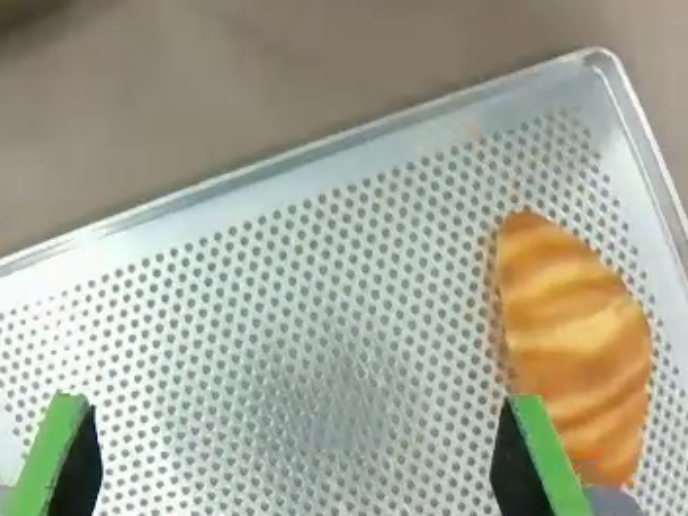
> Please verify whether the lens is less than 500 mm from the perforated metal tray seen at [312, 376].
yes
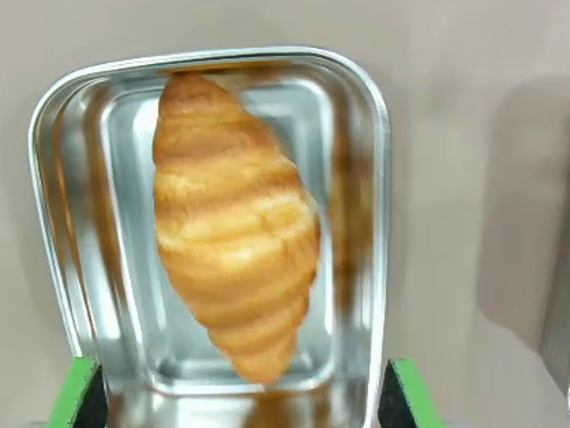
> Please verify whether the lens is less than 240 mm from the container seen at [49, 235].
yes
